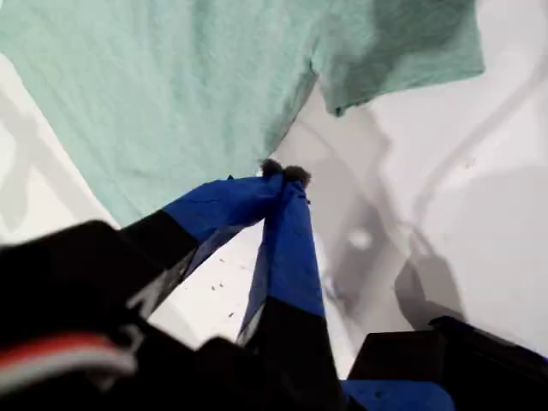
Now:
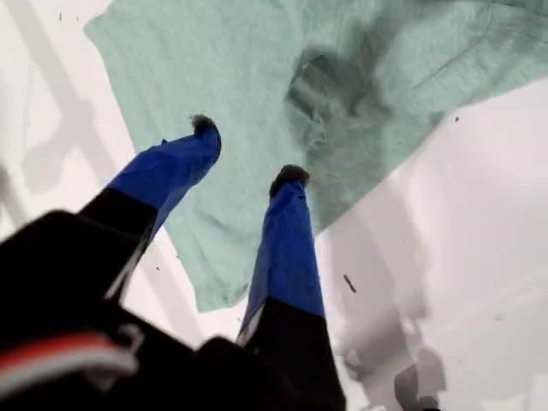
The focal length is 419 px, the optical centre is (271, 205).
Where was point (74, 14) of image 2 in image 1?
out of view
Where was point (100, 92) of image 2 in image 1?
[35, 102]
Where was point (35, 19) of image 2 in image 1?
out of view
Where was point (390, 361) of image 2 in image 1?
[381, 268]
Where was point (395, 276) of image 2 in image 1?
[344, 162]
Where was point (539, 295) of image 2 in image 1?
[503, 108]
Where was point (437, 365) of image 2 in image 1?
[431, 250]
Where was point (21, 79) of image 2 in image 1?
out of view
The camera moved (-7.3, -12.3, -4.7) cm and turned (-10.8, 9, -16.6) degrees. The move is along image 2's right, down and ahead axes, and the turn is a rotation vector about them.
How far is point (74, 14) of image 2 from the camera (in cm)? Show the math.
Match in image 1: out of view, so can't triangulate
Depth ≈ 34.2 cm
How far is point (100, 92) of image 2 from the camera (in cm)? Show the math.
Match in image 1: (35, 102)
Lens distortion: small
Corrected for the turn = (35, 102) rotated by (10.8, -9, 16.6) degrees = (-25, -93)
Shift in y = -93 - 92 = -185 px
Pixels from centre = -93 - 205 = -298 px
Depth = (focal length * move down - pixels from centre * move ahead) / shift = (419 * (-12.3) - (-298) * (-4.7)) / (-185) = (-5153.7 - 1400.6) / (-185) = -6554.3 / (-185) = 35.4 cm
